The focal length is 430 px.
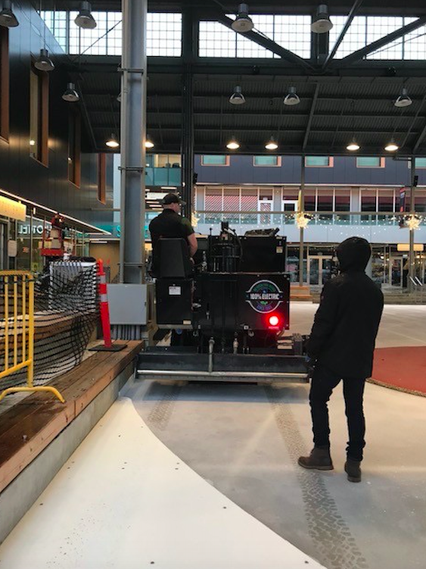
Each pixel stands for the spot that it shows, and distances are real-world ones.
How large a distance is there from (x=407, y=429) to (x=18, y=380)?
12.4 feet

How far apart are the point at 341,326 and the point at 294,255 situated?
26763 mm

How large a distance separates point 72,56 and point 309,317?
11390 mm

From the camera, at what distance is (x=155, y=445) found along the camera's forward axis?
130 inches

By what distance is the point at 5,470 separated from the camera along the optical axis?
2.05 metres

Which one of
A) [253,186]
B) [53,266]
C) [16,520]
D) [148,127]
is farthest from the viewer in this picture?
[253,186]

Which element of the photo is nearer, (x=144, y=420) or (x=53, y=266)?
(x=144, y=420)

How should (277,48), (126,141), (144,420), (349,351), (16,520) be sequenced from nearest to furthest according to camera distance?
(16,520) < (349,351) < (144,420) < (126,141) < (277,48)

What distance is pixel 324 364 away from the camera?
288cm

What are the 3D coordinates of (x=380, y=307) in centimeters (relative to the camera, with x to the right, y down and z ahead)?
(113, 16, 288)

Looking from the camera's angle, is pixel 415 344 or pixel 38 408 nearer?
pixel 38 408

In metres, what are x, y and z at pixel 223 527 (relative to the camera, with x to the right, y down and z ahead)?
(0.06, 1.27, 2.23)

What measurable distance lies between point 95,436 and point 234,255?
2495 millimetres

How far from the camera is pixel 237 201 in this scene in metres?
30.4

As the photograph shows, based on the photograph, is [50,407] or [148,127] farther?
[148,127]

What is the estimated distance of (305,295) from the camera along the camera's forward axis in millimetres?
19594

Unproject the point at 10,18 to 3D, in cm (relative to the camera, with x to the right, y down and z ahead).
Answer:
(-431, -566, 911)

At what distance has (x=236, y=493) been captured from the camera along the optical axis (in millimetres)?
2611

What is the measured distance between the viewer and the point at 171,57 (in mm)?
13273

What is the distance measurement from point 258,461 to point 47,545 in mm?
1530

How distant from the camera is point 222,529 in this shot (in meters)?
2.21

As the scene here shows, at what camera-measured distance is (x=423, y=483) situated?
9.18ft

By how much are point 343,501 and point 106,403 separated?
7.70 ft
